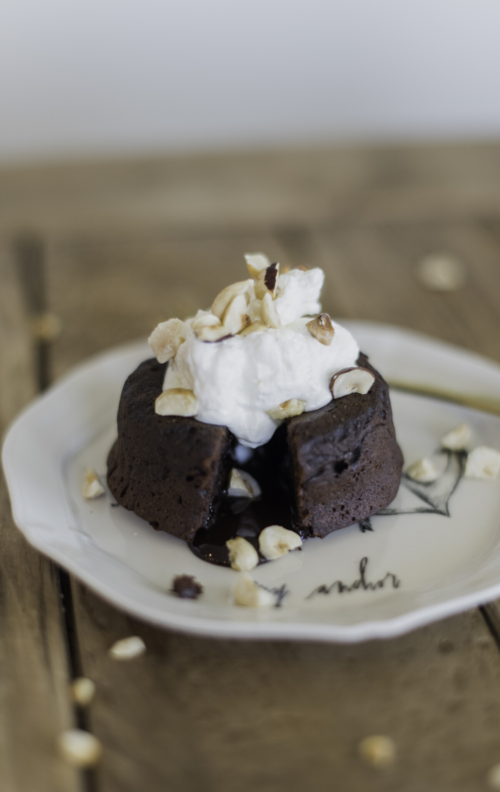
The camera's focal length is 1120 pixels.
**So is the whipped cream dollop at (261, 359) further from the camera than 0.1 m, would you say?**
Yes

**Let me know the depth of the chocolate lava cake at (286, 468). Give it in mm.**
About 293 mm from the camera.

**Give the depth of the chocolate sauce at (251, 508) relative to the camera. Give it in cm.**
About 28.7 cm from the camera.

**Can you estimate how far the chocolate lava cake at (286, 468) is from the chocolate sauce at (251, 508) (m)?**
roughly 0.015 m

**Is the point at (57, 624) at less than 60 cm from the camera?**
Yes

